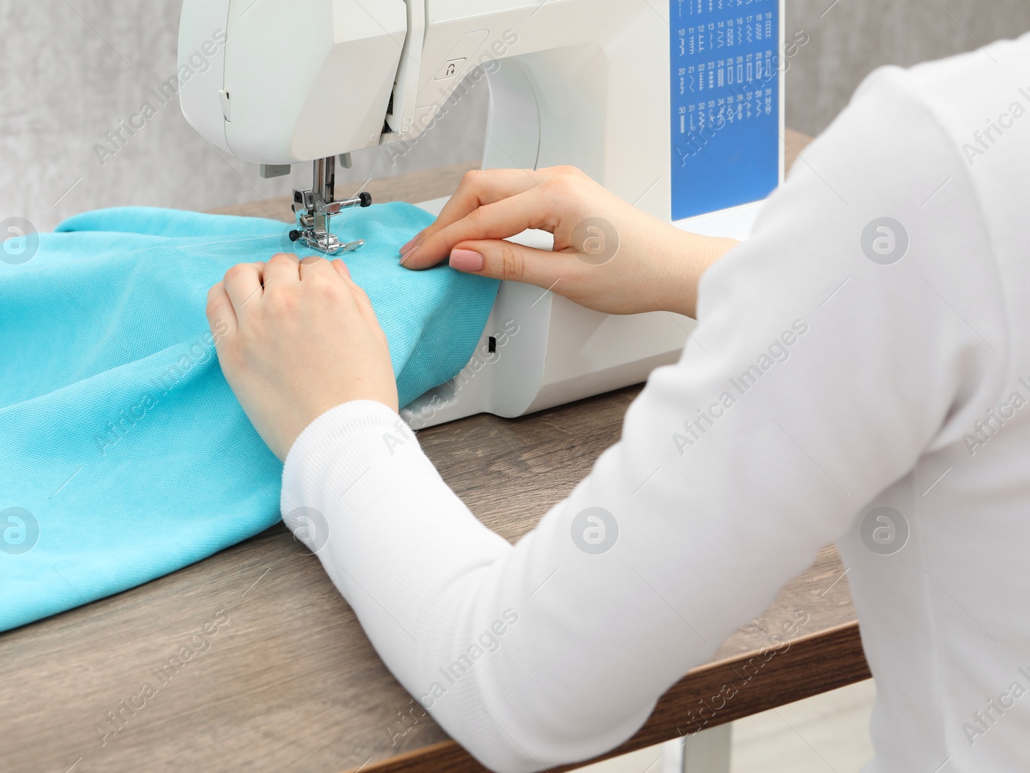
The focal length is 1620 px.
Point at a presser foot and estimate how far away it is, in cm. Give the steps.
Location: (323, 211)
Opposite edges: (323, 159), (323, 254)
Span in pixels = 254 - 159 = 95 px
True span: about 5.5 cm
Depth = focal length * true span / span in pixels = 1620 * 5.5 / 95 = 93.8 cm
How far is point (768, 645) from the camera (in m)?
0.766
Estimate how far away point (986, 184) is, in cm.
57.9
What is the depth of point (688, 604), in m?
0.618
